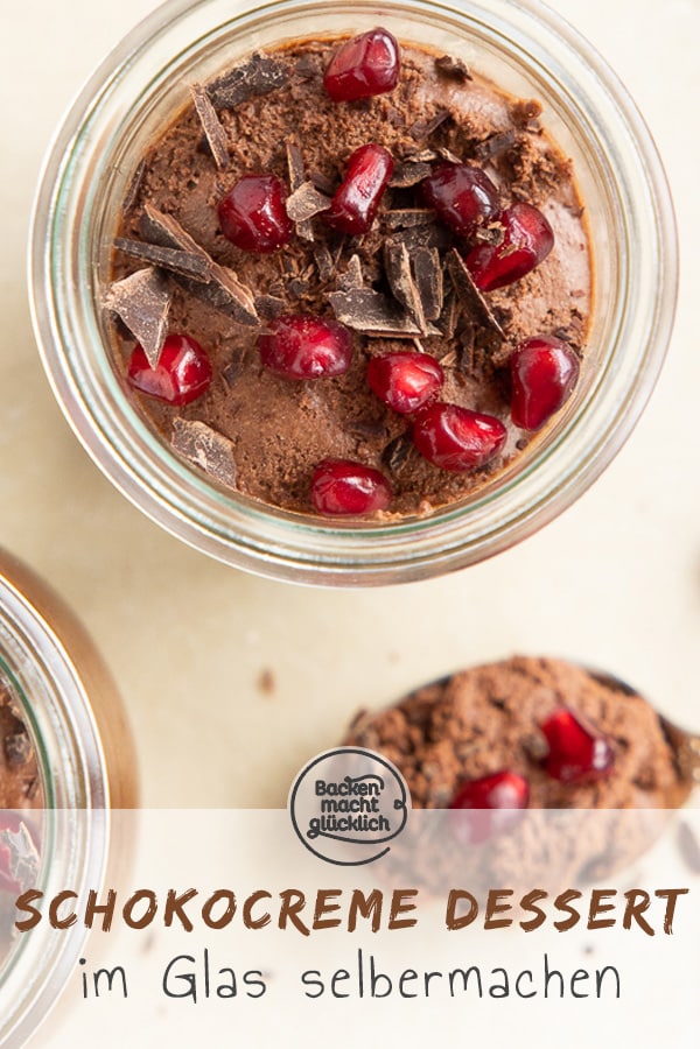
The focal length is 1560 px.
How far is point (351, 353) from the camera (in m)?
0.167
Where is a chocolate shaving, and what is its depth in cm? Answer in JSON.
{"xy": [218, 274], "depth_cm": 16.3}
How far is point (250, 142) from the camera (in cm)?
16.5
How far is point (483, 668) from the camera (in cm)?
20.1
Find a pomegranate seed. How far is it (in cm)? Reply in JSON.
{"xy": [306, 346], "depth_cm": 16.2}
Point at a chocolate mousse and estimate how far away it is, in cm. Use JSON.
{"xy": [350, 277], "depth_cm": 16.2}
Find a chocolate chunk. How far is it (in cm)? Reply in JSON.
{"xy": [373, 314], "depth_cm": 16.3}
